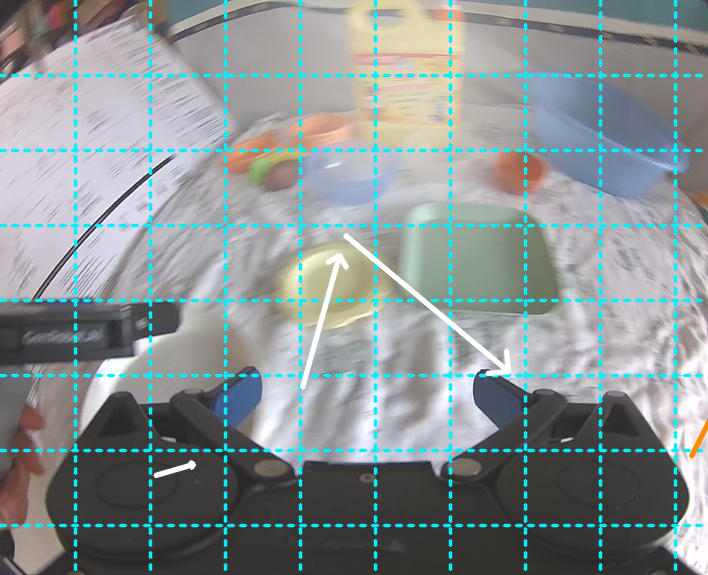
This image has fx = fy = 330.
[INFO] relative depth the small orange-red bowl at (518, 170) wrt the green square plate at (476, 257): 6.6 cm
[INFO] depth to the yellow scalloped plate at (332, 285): 28.7 cm
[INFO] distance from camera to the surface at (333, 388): 22.7 cm
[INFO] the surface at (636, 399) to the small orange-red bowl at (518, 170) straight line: 29.9 cm
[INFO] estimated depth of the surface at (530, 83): 35.8 cm
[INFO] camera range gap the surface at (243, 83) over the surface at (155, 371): 33.2 cm
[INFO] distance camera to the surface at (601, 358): 21.4 cm
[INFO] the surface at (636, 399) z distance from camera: 18.5 cm
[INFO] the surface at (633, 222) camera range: 31.2 cm
